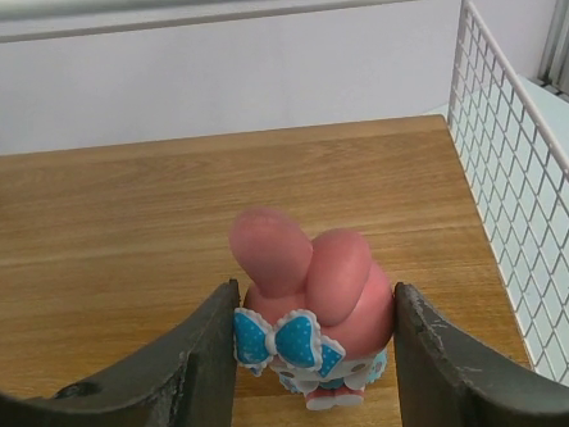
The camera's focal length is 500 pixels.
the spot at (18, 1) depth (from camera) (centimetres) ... 5.8
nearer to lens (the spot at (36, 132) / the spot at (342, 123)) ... spot at (342, 123)
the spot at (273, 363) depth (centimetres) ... 13.1
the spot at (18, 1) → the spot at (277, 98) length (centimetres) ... 54.9
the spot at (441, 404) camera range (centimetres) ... 8.4
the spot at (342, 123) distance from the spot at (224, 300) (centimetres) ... 18.9
